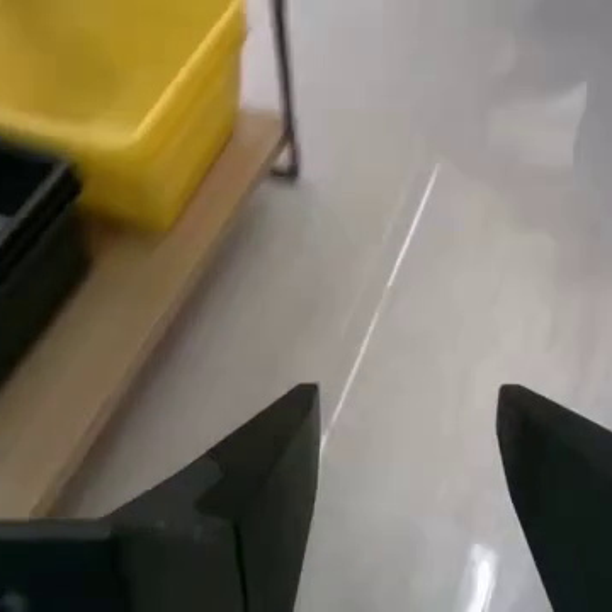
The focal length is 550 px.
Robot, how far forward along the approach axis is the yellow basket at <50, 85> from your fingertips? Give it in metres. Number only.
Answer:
0.277
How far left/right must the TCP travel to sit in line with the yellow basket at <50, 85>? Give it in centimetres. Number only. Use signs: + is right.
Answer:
-20.8
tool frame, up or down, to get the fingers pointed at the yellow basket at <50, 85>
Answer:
up
